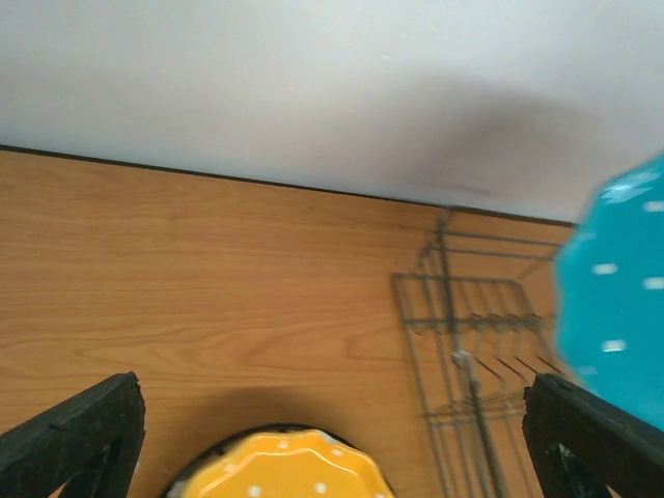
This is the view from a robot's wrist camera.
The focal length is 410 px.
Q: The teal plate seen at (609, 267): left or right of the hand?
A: right
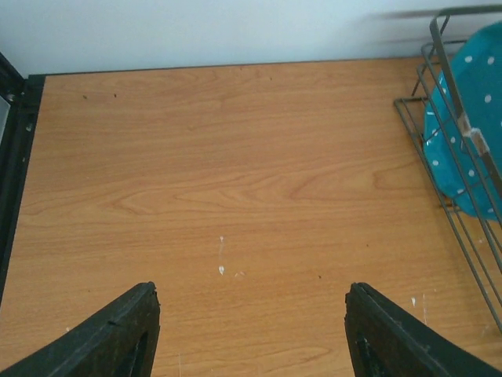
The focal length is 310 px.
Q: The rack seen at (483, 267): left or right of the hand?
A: right
